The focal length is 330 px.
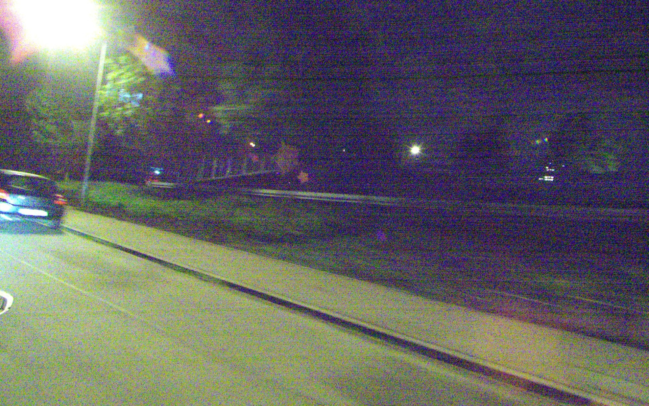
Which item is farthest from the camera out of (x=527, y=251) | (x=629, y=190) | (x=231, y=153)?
(x=231, y=153)

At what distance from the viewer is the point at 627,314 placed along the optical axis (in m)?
5.15

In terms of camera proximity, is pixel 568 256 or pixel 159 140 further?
pixel 159 140

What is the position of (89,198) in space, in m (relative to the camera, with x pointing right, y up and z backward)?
(-12.63, 0.70, -17.81)

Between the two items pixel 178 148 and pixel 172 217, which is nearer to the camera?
pixel 172 217

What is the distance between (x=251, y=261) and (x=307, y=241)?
2.27 metres

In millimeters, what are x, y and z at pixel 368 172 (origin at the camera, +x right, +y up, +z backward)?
(2903, 2627, -22937)

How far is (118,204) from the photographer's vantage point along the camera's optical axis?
50.5 ft

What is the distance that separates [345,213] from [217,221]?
15.6ft

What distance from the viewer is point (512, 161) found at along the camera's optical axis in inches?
1184

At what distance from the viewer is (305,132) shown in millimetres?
9714

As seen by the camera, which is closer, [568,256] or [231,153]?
[568,256]

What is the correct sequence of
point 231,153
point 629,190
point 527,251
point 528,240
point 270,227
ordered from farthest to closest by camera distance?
point 231,153, point 629,190, point 270,227, point 528,240, point 527,251

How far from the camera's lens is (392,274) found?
7.43 metres

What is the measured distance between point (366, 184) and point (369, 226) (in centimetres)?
1128

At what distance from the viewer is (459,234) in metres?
9.10

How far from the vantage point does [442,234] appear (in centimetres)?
938

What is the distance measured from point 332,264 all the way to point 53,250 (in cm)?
608

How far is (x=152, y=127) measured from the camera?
15.7 metres

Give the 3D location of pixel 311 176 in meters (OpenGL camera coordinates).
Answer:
(-1.02, 2.42, -23.78)

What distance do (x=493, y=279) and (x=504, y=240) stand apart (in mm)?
2067

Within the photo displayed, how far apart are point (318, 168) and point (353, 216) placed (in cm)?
1262

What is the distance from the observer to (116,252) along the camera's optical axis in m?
7.83
